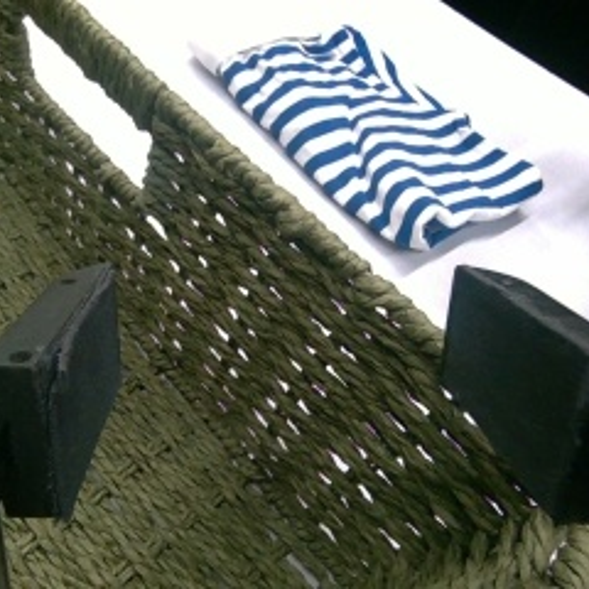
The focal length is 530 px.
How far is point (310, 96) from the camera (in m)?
0.342
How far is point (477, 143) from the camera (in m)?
0.372
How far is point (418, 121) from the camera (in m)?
0.385
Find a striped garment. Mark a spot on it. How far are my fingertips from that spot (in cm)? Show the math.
Where the fingertips would meet: pixel (276, 325), depth ≈ 11.2 cm
Striped garment: pixel (391, 153), depth ≈ 32.7 cm
Ahead = object depth - fingertip depth = 32.7 - 11.2 = 21.5 cm
Right of the fingertips ≈ 9.1 cm
Down from the fingertips ≈ -9.3 cm
Total distance = sqrt(ahead^2 + right^2 + down^2) = sqrt(21.5^2 + 9.1^2 + (-9.3)^2) = 25.1 cm
